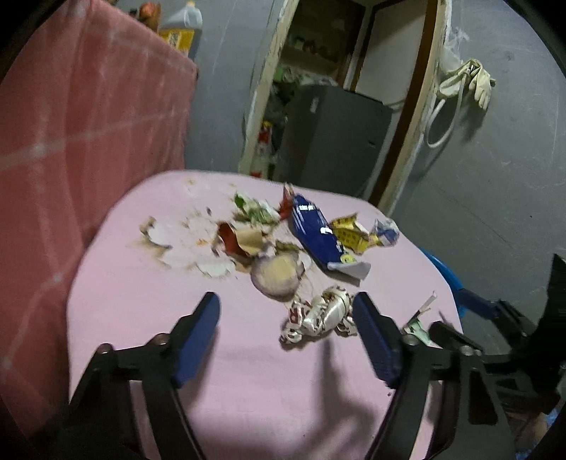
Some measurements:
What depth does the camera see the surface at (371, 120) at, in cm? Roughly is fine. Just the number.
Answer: 109
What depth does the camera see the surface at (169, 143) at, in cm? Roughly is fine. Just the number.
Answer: 42
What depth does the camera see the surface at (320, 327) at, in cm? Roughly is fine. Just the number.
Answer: 13
